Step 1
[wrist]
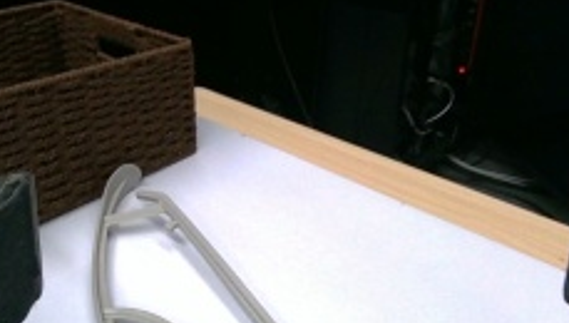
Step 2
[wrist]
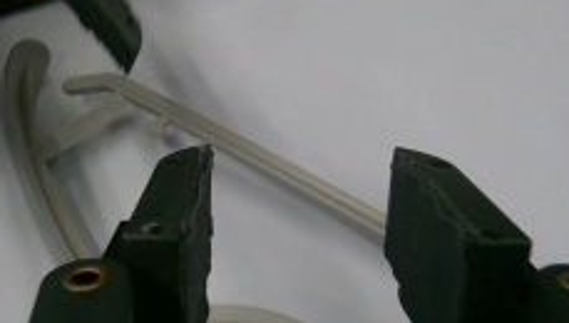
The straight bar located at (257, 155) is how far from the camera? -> 0.24 meters
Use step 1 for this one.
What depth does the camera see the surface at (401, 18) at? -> 1.47 meters
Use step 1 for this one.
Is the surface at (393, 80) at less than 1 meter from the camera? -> No
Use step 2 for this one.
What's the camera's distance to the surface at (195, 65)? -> 0.29 meters
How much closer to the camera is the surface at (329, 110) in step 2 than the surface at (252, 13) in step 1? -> 1.15 meters
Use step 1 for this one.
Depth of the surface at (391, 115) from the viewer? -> 1.62 meters
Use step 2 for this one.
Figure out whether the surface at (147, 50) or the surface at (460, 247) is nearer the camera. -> The surface at (460, 247)
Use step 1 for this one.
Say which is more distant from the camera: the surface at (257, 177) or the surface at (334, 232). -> The surface at (257, 177)
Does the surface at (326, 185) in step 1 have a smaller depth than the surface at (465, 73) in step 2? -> No
